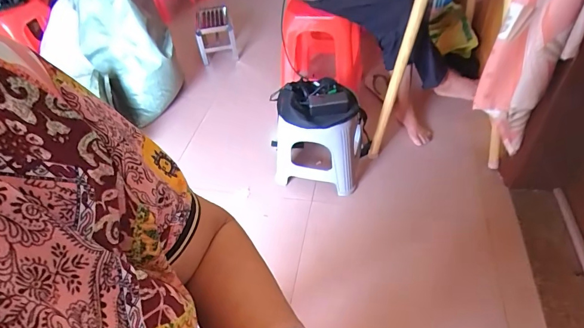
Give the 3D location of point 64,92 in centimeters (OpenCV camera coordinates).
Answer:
(-13.8, -4.3, 21.7)

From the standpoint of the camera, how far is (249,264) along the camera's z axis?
13.09 inches

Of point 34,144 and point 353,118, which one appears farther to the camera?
point 353,118

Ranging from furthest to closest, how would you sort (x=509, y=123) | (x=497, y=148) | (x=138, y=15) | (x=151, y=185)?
(x=138, y=15) → (x=497, y=148) → (x=509, y=123) → (x=151, y=185)

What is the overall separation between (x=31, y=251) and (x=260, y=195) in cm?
126.7

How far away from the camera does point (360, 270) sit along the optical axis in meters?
1.258

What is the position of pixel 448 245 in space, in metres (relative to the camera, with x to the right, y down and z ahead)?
(0.507, 0.264, 1.163)

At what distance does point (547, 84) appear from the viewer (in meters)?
0.962

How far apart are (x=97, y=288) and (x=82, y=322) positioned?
1.8 cm

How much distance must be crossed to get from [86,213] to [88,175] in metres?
0.023

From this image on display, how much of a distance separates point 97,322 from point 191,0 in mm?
2552

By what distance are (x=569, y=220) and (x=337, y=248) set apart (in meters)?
0.762

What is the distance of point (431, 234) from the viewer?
1208 mm

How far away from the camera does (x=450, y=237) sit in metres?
1.174

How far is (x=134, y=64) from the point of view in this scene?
4.980ft

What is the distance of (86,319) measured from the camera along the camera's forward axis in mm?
191

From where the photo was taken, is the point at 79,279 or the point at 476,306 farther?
the point at 476,306

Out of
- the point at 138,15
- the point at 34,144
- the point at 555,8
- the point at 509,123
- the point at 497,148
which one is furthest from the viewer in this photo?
the point at 138,15

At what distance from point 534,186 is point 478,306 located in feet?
1.634

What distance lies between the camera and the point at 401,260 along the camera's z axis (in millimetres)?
1206

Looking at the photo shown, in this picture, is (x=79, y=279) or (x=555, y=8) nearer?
(x=79, y=279)

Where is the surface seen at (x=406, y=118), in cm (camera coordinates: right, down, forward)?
(49.1, -19.5, 153.6)

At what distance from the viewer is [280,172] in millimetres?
1406
